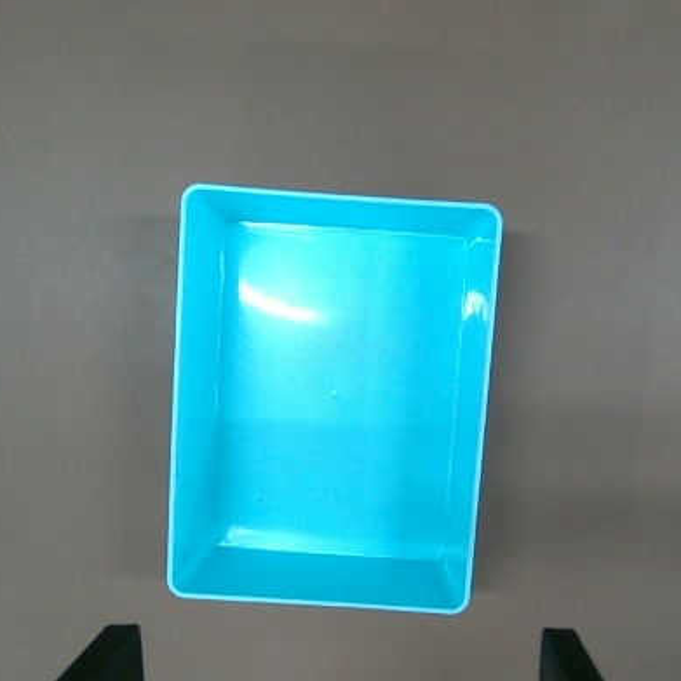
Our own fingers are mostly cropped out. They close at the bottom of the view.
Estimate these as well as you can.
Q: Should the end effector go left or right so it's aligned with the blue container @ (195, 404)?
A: Left
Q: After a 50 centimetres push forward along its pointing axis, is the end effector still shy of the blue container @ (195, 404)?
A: No
